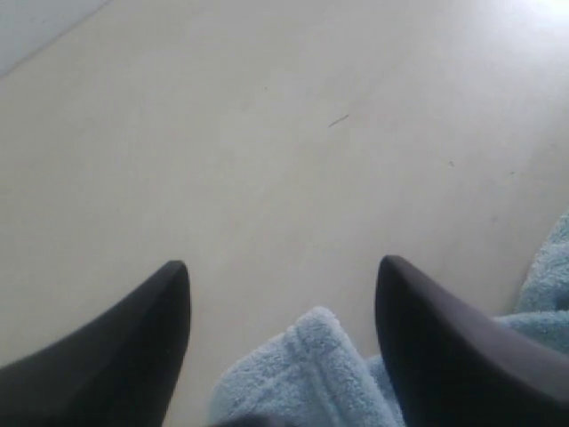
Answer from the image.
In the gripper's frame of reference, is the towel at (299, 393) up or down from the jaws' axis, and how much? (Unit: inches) For the arm to point straight at the towel at (299, 393), its up/down shift in the gripper's frame is 3.4 inches down.
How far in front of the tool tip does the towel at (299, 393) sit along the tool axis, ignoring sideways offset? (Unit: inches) The fingertips would come level with the towel at (299, 393) after a forward move of 2.3 inches.
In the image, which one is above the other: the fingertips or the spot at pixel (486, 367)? In the image, the fingertips are above the spot at pixel (486, 367).
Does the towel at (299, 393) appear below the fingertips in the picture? Yes.
